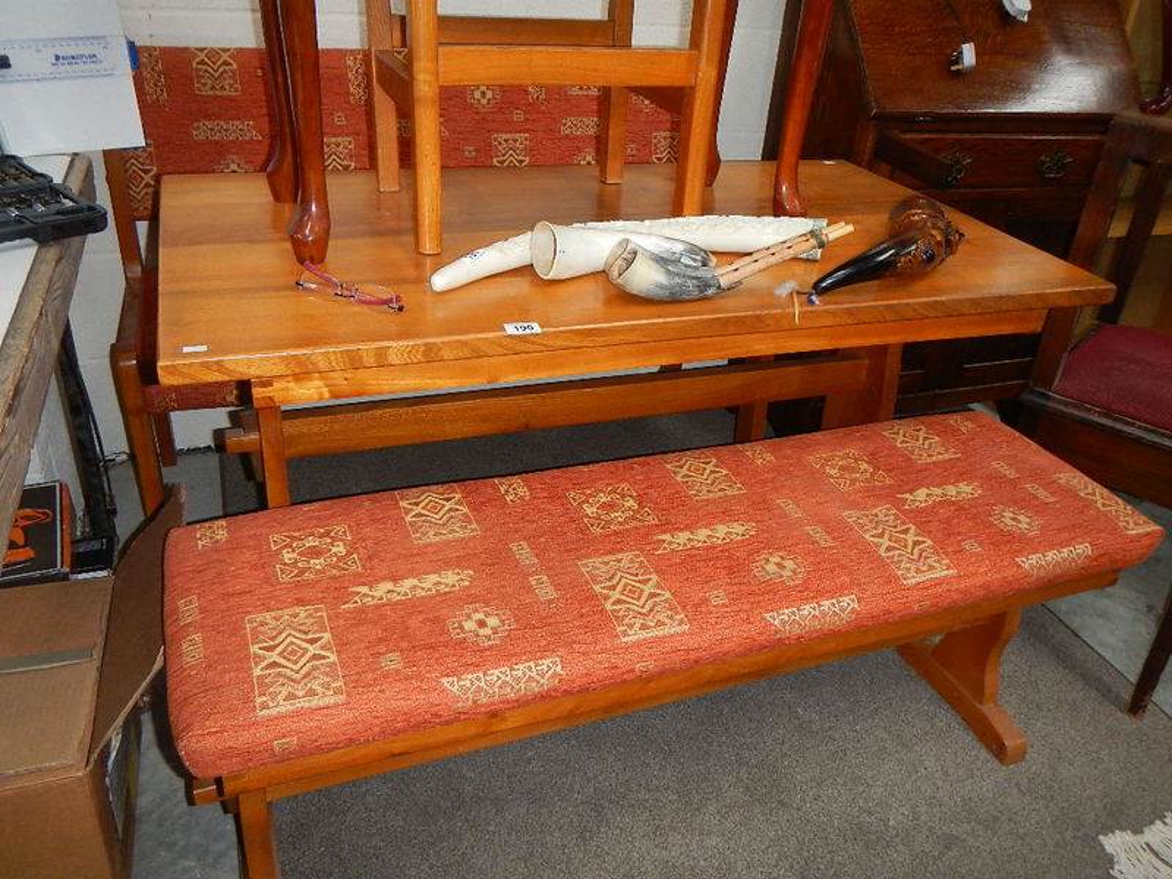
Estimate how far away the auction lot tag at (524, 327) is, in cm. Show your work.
Opposite edges: (503, 329), (541, 328)
Physical size ≈ 4.5 cm
Size in the image = √((541 − 503)² + (329 − 328)²) = 38 px
Focal length ≈ 900 px
Distance from the camera = focal length × physical size ÷ size in the image = 900 × 4.5 ÷ 38 = 106.6 cm
